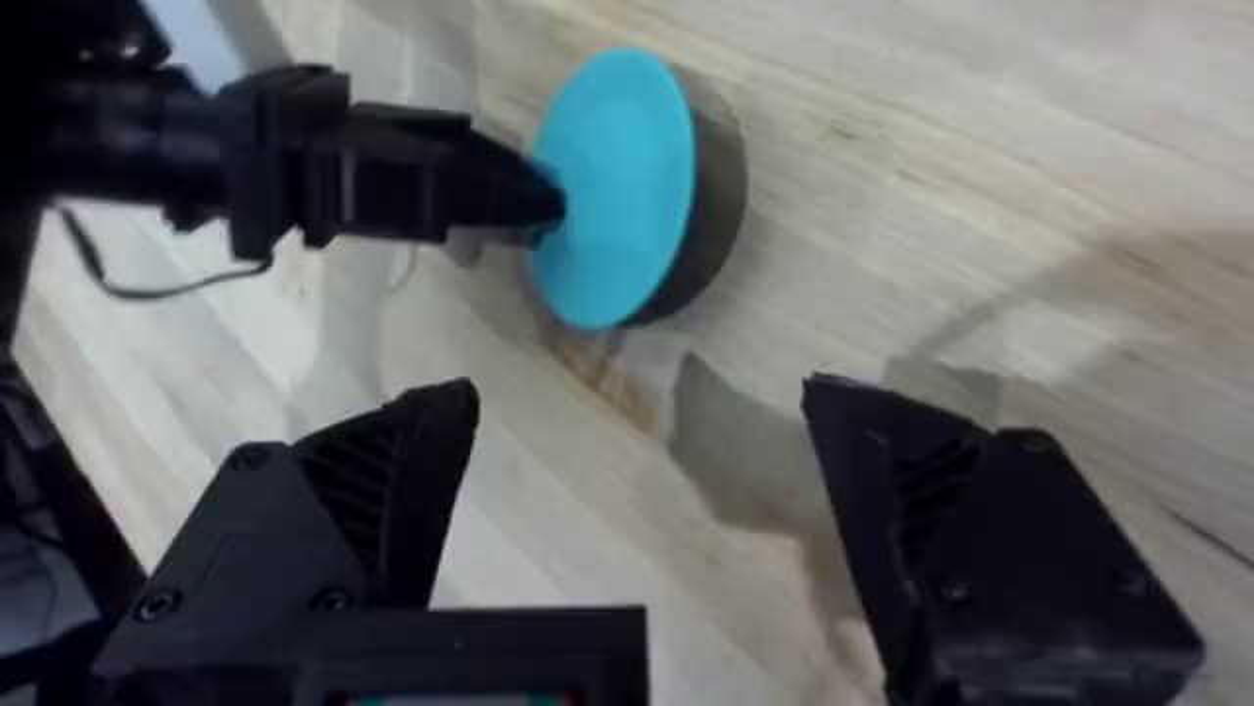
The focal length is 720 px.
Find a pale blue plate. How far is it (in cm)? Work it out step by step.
Location: (616, 146)
Opposite edges: (608, 327), (618, 49)
Size in the image = √((618 − 608)² + (327 − 49)²) = 278 px
Real size ≈ 11.5 cm
Distance from the camera = focal length × real size / size in the image = 720 × 11.5 / 278 = 29.8 cm
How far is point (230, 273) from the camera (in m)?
0.49
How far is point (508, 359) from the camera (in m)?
0.36
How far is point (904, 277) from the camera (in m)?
0.26
